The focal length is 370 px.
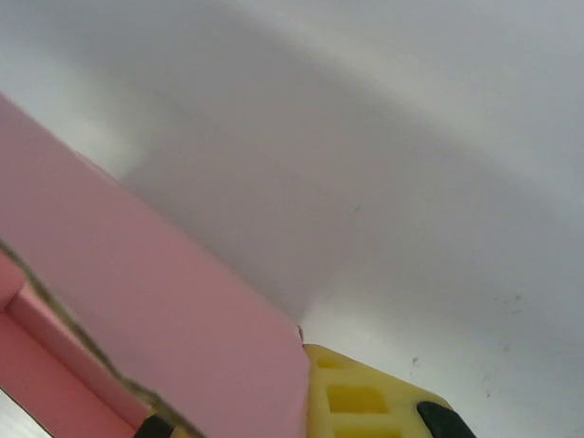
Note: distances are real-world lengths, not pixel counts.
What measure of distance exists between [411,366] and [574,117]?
0.198 metres

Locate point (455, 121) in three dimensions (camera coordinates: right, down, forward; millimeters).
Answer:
(108, -65, 244)

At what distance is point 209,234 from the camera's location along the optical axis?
222 millimetres

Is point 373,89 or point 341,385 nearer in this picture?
point 341,385

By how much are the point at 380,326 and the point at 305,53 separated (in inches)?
7.27

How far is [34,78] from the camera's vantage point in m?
0.245

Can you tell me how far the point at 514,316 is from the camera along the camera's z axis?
8.44 inches

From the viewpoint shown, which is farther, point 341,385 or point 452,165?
point 452,165

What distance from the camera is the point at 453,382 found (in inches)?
8.08

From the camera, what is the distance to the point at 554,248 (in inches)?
8.85

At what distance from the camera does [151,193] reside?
227 mm

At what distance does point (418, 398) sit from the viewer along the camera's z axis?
0.215 ft

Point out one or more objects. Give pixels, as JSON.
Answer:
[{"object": "pink panel", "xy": [155, 285]}]

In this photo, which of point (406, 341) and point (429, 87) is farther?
point (429, 87)

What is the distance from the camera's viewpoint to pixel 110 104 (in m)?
0.241

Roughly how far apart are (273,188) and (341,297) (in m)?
0.077

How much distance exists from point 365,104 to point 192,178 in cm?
12.3

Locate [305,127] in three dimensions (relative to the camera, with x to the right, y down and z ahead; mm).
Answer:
(9, -59, 241)
